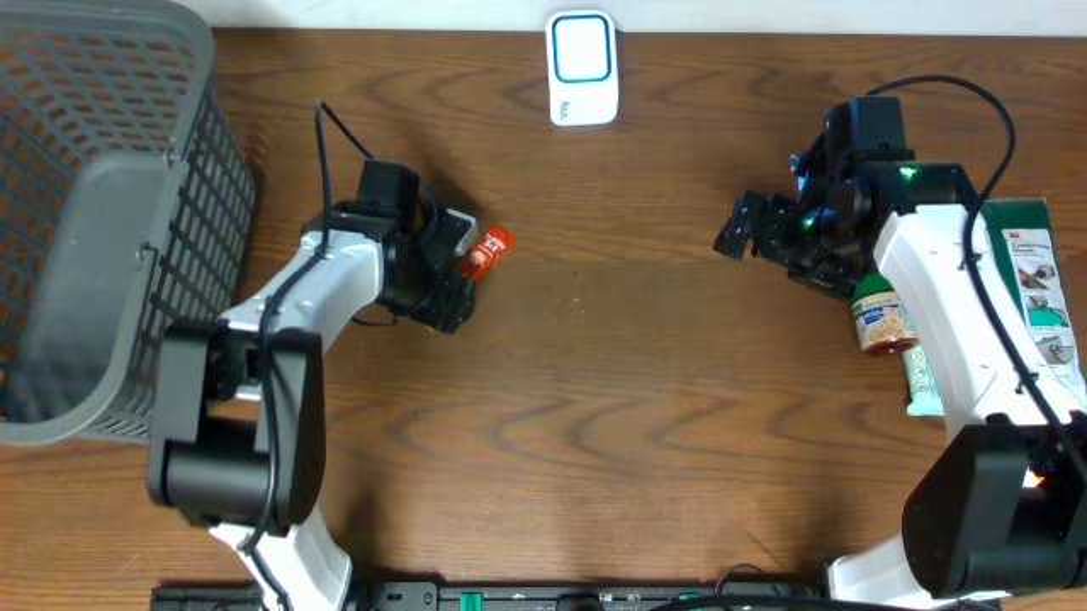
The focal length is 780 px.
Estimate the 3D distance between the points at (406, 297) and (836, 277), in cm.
42.5
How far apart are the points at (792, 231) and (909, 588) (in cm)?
32.4
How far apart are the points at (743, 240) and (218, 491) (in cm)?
51.5
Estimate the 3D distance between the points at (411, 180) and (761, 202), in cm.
34.5
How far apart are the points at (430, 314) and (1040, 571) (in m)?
0.576
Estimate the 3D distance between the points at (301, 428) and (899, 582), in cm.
43.8
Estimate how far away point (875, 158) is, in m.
0.629
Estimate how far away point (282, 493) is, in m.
0.469
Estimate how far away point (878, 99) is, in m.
0.636
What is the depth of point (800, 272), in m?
0.740
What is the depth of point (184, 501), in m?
0.478
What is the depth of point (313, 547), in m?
0.604
